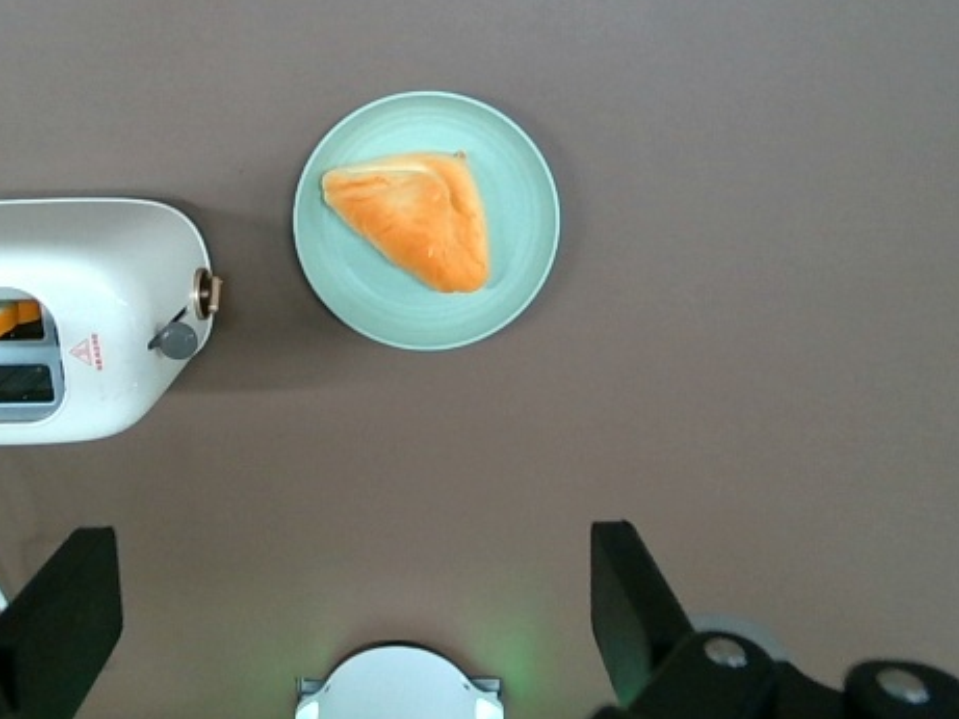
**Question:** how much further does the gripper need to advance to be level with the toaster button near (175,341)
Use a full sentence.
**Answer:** Along the gripper's pointing direction, the toaster button near (175,341) lies ahead of the fingertips by 33.9cm.

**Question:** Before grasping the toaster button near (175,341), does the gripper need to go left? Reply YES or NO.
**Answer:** YES

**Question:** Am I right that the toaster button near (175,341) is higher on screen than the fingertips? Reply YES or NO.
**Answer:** YES.

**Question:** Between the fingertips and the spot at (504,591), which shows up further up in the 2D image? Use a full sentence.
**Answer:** In the 2D image, the fingertips appear further up.

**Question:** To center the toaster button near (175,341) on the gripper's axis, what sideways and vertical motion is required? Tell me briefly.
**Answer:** Move 13.9cm to the left and 5.2cm down.

